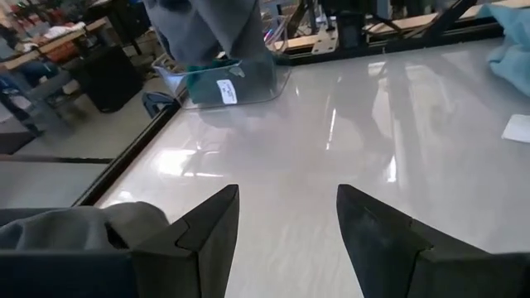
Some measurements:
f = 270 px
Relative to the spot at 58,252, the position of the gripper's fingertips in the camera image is higher.
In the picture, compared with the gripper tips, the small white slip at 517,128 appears higher.
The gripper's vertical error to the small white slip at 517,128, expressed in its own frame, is 0.023 m down.
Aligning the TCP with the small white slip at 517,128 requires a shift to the right.
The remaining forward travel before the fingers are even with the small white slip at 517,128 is 0.198 m.
